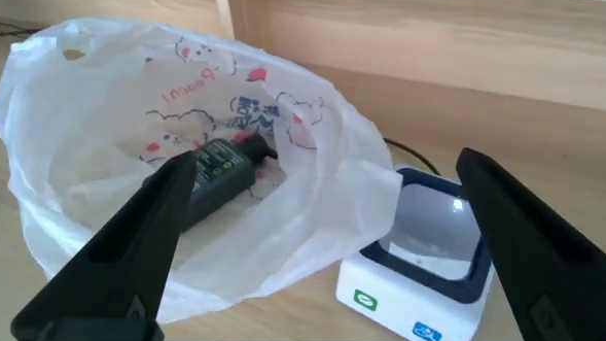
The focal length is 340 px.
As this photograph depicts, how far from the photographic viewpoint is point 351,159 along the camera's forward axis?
0.24m

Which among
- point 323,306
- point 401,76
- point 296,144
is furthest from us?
point 401,76

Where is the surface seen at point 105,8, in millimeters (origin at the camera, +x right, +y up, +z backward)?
(-404, 331, -692)

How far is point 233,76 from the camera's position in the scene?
0.41 meters

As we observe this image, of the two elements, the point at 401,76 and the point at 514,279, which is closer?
the point at 514,279

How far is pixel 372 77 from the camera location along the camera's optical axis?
0.53 metres

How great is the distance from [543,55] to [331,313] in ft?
1.34

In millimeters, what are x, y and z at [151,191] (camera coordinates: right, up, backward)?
(-43, -6, -96)

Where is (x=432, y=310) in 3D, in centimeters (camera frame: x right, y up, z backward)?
(8.3, -9.0, -21.5)

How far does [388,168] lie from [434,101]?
0.28m

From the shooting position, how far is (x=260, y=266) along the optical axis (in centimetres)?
23.6

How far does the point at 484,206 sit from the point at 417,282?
135 mm

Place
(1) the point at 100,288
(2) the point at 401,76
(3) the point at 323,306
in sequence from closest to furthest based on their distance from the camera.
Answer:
1. (1) the point at 100,288
2. (3) the point at 323,306
3. (2) the point at 401,76

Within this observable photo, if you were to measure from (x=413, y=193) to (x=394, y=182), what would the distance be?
0.04 m

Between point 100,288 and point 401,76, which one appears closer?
point 100,288

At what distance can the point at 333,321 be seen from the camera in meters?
0.27

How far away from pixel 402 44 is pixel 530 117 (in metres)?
0.20

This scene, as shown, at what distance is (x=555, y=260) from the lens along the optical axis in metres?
0.07

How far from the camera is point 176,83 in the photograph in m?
0.42

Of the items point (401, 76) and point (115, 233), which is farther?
point (401, 76)

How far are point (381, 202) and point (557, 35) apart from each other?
356 millimetres

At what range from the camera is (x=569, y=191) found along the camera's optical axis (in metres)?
0.35

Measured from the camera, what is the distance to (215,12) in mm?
591
